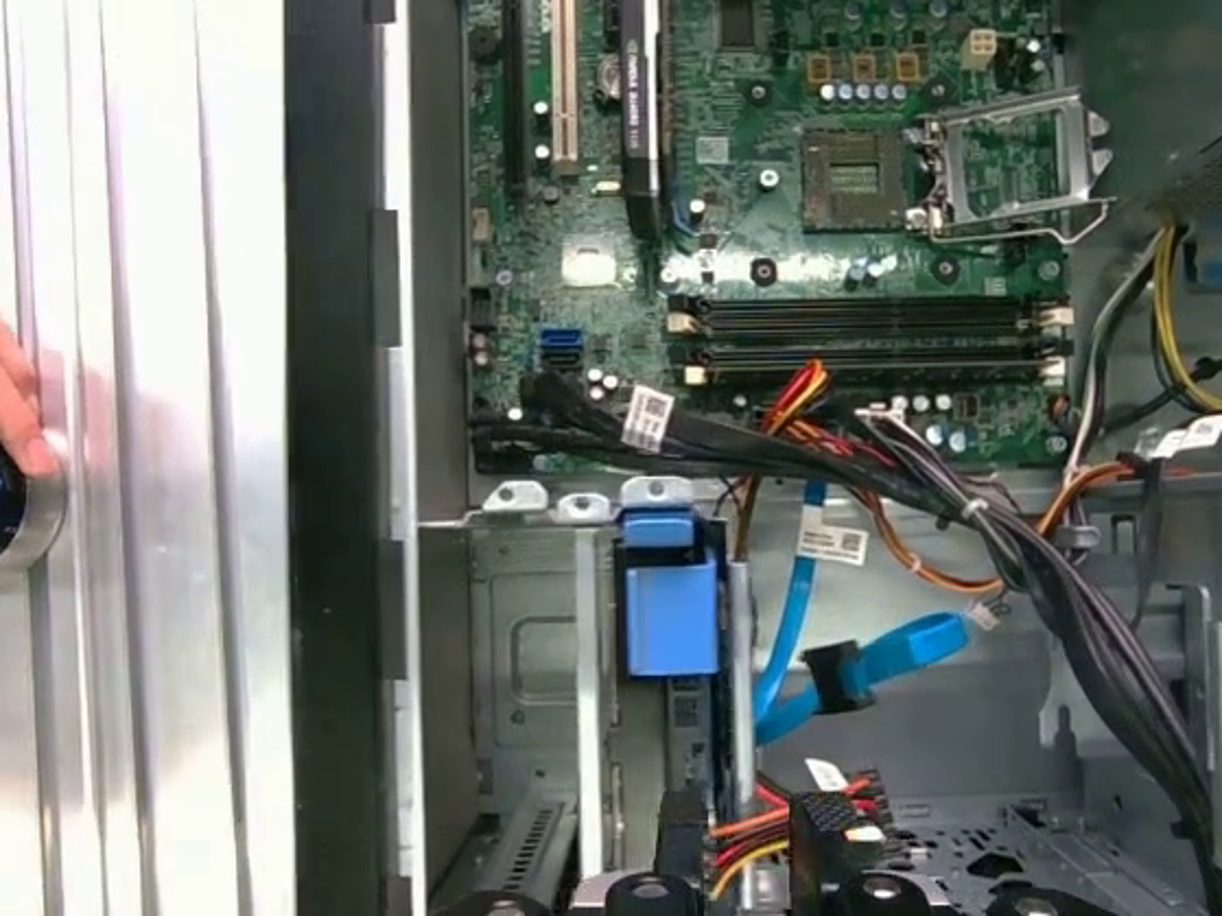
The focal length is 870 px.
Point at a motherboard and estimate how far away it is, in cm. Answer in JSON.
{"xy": [722, 195], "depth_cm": 35.7}
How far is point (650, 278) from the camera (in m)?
0.355
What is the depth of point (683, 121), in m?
0.359
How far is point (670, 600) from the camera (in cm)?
21.1
